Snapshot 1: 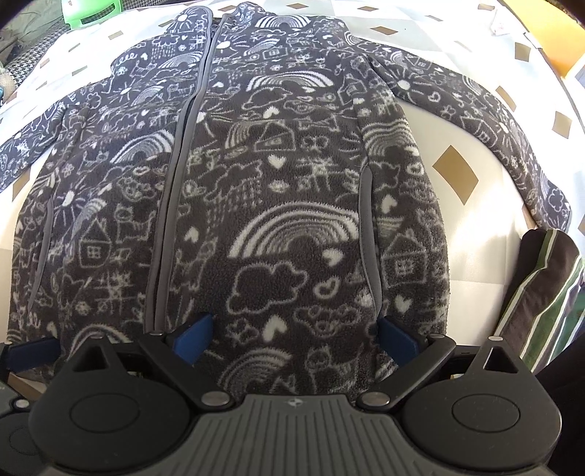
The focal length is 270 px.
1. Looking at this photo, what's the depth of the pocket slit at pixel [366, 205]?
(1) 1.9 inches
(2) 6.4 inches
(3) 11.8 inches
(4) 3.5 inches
2
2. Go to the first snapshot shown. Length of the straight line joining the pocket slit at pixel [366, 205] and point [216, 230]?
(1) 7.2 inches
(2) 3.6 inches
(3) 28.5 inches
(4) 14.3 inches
2
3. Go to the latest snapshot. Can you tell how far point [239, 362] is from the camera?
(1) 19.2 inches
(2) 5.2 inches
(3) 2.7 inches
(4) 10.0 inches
2
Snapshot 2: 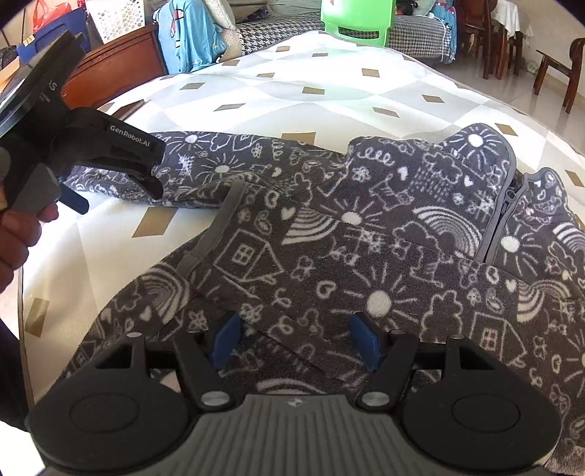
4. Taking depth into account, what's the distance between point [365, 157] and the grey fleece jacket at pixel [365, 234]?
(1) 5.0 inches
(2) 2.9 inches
2
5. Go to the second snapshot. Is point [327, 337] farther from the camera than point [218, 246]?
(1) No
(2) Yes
1
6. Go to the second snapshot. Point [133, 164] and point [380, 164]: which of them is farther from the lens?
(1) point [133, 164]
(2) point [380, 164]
2
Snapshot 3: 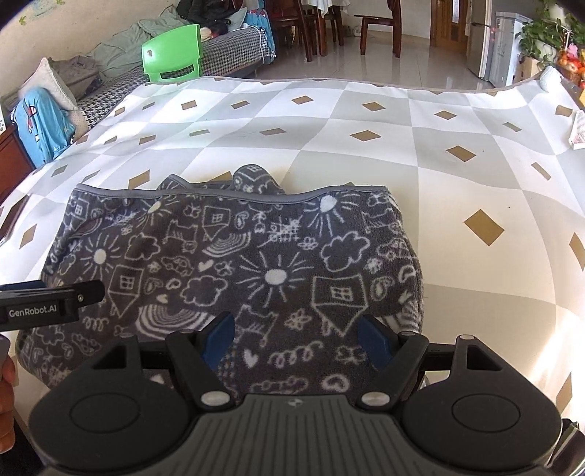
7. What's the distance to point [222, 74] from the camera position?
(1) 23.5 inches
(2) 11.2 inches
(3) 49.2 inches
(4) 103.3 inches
3
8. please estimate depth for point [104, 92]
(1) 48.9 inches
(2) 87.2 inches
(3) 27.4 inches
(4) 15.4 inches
3
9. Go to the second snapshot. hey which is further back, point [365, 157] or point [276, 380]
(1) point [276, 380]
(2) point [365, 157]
2
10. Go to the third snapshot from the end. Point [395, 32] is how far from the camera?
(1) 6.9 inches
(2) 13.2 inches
2
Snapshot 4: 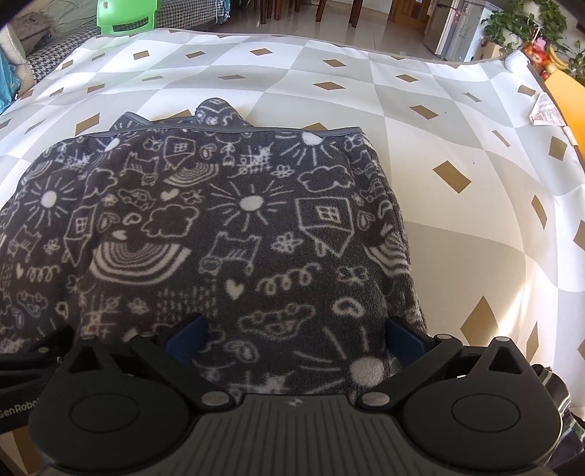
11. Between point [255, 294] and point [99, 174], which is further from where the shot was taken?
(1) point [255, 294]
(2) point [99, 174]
2
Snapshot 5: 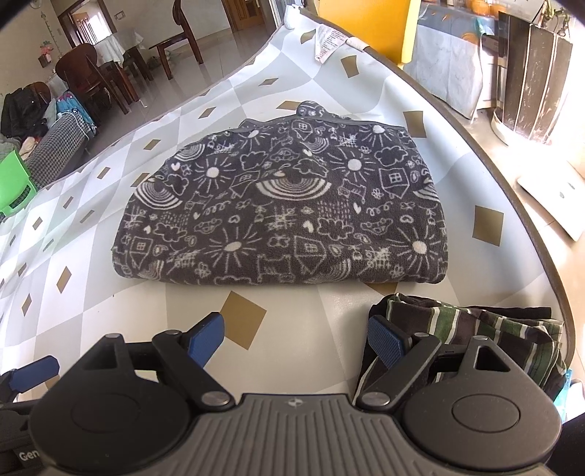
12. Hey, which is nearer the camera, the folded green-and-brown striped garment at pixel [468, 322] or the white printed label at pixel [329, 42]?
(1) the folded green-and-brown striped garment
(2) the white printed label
1
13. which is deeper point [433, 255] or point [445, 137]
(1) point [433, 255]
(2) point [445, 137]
2
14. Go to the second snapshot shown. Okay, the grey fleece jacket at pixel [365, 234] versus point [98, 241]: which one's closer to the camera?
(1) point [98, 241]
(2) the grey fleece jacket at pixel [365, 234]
2
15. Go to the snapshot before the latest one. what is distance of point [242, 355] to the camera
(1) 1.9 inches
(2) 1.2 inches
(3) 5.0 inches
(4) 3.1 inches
3
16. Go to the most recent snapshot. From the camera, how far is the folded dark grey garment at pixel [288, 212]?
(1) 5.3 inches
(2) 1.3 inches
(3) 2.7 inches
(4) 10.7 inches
4
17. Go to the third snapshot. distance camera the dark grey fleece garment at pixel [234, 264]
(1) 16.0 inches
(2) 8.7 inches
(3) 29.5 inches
2
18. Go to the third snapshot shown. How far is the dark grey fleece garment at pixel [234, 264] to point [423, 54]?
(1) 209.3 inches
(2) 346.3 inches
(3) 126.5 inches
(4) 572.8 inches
3
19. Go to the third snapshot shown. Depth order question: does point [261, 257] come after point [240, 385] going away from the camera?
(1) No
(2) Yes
2
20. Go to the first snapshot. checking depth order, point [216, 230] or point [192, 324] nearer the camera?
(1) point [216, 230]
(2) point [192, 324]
2
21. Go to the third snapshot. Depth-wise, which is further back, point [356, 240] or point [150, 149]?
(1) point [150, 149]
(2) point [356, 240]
1
